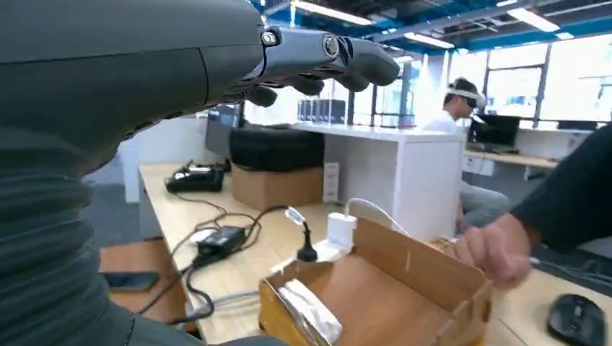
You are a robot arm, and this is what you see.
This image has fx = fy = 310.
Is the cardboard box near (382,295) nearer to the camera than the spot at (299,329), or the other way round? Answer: spot at (299,329)
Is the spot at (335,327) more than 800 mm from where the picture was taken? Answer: no
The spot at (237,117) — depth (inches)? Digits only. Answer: 50.7
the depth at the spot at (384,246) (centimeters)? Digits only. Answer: 43.1
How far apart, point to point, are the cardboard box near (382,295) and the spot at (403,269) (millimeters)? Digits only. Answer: 45
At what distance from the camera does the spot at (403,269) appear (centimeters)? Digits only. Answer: 41.2
